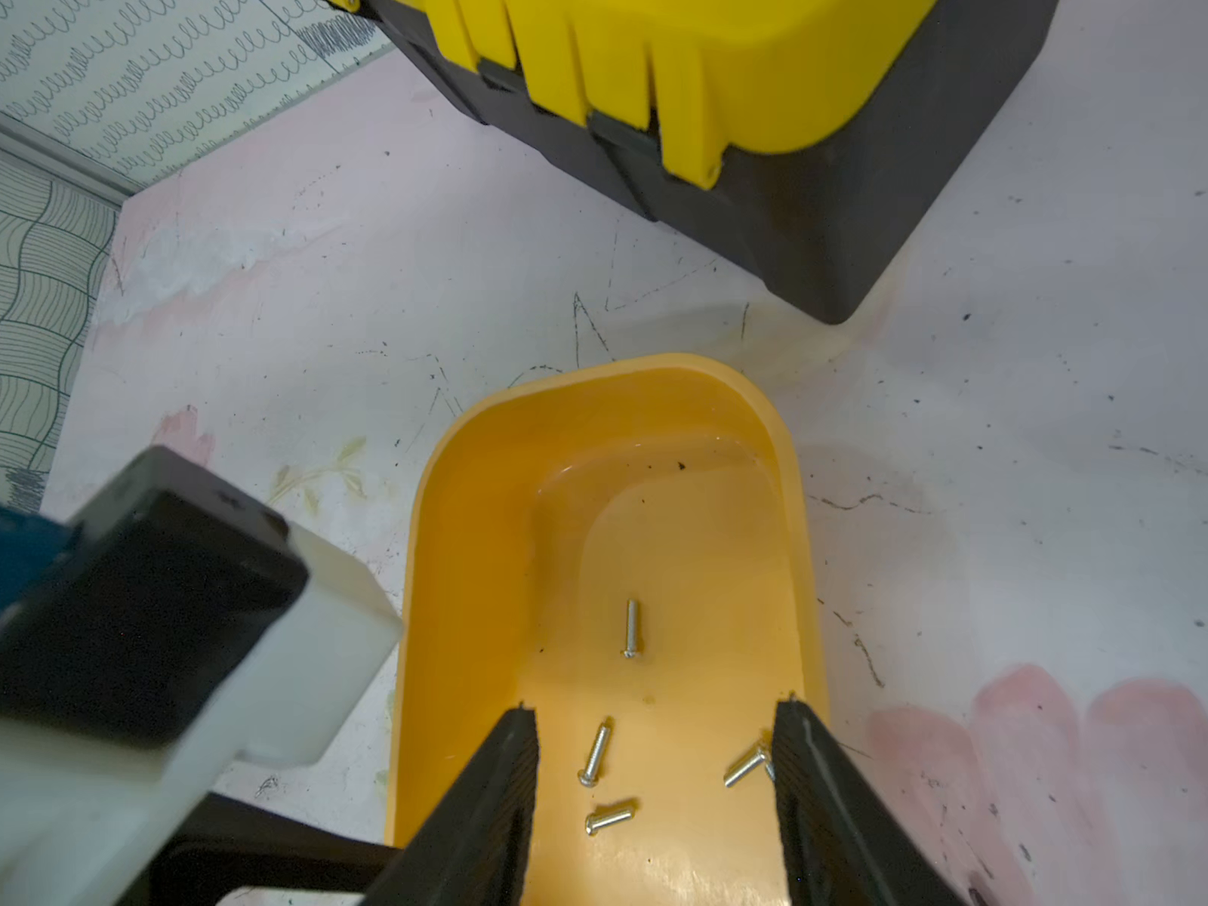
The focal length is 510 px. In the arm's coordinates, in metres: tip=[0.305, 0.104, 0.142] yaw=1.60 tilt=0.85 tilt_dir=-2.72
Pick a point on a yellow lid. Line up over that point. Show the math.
Yellow lid: pixel (754, 73)
Spot straight below the gripper: (775, 671)
Offset right in the image ≈ 0.030 m (measured parallel to the ground, though from here the point appears left of the landing spot)
Offset up in the image ≈ 0.108 m
Image right, in the arm's axes = (cos(yaw), sin(yaw)) = (cos(1.60), sin(1.60)) = (-0.029, 1.000)
Image up, in the arm's axes = (-sin(yaw), cos(yaw)) = (-1.000, -0.029)
Move = offset right × image right + offset up × image up = 0.030 × (-0.029, 1.000) + 0.108 × (-1.000, -0.029) = (-0.109, 0.027) m
Goal = tip + move = (0.305, 0.104) + (-0.109, 0.027) = (0.196, 0.131) m
Distance to move = √((-0.109)² + 0.027²) = 0.112 m
Lined up before the move (within 0.02 m)? 0.112 ≥ 0.02, so no
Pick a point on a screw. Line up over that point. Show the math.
Screw: pixel (588, 771)
Spot straight below the gripper: (775, 671)
Offset right in the image ≈ -0.083 m
Offset up in the image ≈ -0.042 m
Image right, in the arm's axes = (cos(yaw), sin(yaw)) = (cos(1.60), sin(1.60)) = (-0.029, 1.000)
Image up, in the arm's axes = (-sin(yaw), cos(yaw)) = (-1.000, -0.029)
Move = offset right × image right + offset up × image up = -0.083 × (-0.029, 1.000) + (-0.042) × (-1.000, -0.029) = (0.044, -0.082) m
Goal = tip + move = (0.305, 0.104) + (0.044, -0.082) = (0.349, 0.022) m
Distance to move = √(0.044² + (-0.082)²) = 0.093 m
Lined up before the move (within 0.02 m)? 0.093 ≥ 0.02, so no
